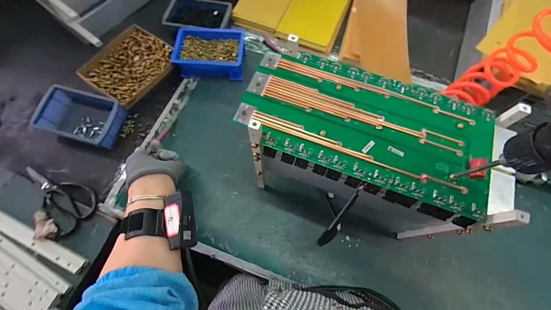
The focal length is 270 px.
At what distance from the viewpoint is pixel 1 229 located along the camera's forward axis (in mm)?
485

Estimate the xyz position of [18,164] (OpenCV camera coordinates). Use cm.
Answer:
(-50.7, 1.9, 52.9)

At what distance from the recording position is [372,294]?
36.5cm

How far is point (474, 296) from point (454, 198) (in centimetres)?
29.7

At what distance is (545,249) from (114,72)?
3.004ft

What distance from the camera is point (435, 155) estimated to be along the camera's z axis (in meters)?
0.30

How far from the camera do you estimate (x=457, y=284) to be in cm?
46.0

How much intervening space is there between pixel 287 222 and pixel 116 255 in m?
0.27

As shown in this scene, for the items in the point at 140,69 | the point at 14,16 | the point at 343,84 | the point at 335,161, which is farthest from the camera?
the point at 14,16

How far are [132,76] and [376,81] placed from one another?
20.20 inches

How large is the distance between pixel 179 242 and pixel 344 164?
21.8 centimetres

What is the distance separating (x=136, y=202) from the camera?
1.212ft

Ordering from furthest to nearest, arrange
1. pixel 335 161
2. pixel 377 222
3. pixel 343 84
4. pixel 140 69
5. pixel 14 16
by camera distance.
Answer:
1. pixel 14 16
2. pixel 140 69
3. pixel 377 222
4. pixel 343 84
5. pixel 335 161

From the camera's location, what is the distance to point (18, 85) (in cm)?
62.4

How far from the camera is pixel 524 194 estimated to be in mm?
506

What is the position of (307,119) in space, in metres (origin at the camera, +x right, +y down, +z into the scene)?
(0.037, -0.042, 0.315)

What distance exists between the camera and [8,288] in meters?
0.42

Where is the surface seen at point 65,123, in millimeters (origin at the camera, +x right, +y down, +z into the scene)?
(-442, -67, 566)

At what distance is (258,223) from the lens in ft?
1.61

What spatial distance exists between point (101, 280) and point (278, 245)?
26.7cm

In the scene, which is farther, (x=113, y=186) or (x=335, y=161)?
(x=113, y=186)

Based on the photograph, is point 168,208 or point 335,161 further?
point 168,208

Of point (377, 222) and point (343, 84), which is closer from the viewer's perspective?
point (343, 84)
